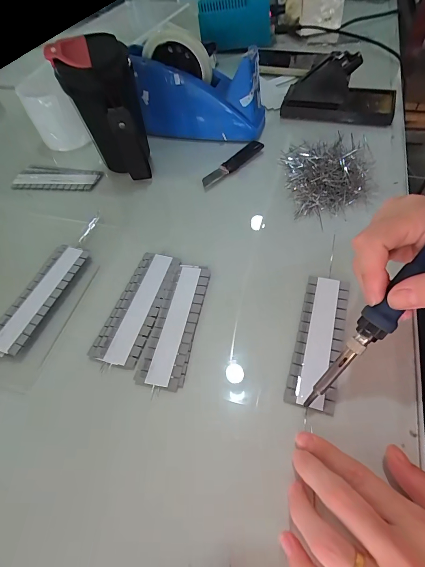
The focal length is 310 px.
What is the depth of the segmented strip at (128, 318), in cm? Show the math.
Edge pixels: (164, 255), (109, 364)
Real span ≈ 12.2 cm
Span in pixels = sqrt((164 - 109)^2 + (364 - 255)^2) = 122 px
Depth = focal length * real span / span in pixels = 310 * 12.2 / 122 = 31.0 cm
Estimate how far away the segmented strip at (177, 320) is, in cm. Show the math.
Edge pixels: (187, 264), (157, 387)
Real span ≈ 12.0 cm
Span in pixels = sqrt((187 - 157)^2 + (387 - 264)^2) = 127 px
Depth = focal length * real span / span in pixels = 310 * 12.0 / 127 = 29.3 cm
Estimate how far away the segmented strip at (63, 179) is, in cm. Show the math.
Edge pixels: (15, 176), (99, 180)
Real span ≈ 12.1 cm
Span in pixels = sqrt((99 - 15)^2 + (180 - 176)^2) = 84 px
Depth = focal length * real span / span in pixels = 310 * 12.1 / 84 = 44.7 cm
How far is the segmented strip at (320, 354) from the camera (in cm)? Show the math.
Edge pixels: (336, 279), (311, 407)
Real span ≈ 11.5 cm
Span in pixels = sqrt((336 - 311)^2 + (407 - 279)^2) = 130 px
Depth = focal length * real span / span in pixels = 310 * 11.5 / 130 = 27.4 cm
